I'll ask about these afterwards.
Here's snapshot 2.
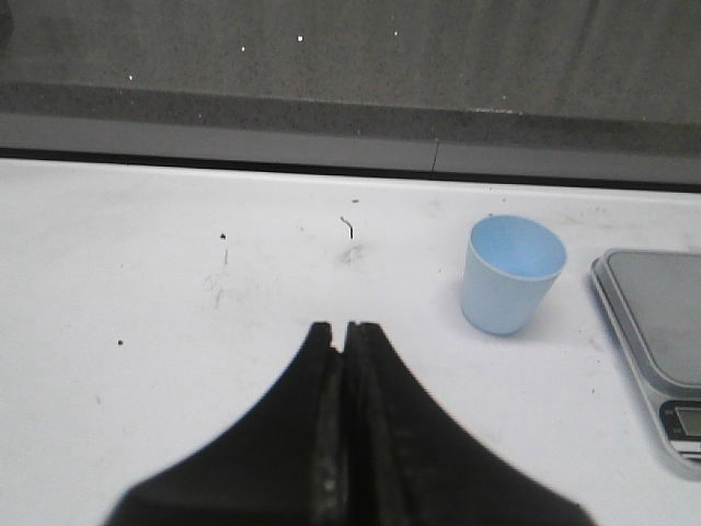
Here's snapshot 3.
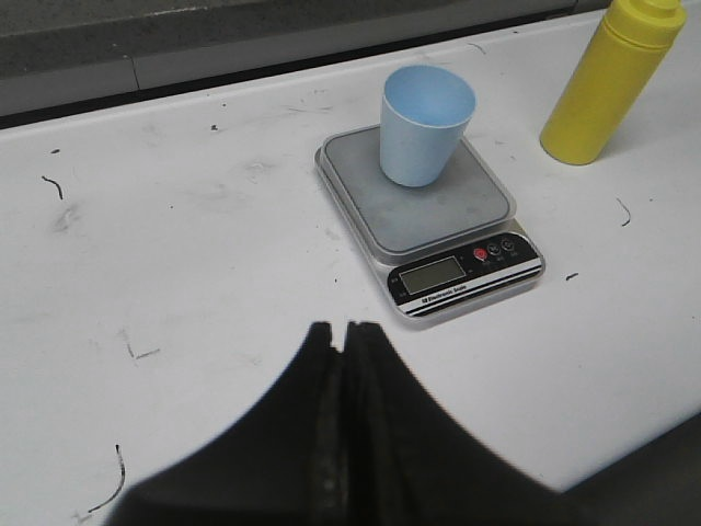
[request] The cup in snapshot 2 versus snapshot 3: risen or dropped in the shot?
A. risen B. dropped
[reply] B
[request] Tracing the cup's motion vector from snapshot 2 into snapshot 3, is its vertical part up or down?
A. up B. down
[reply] A
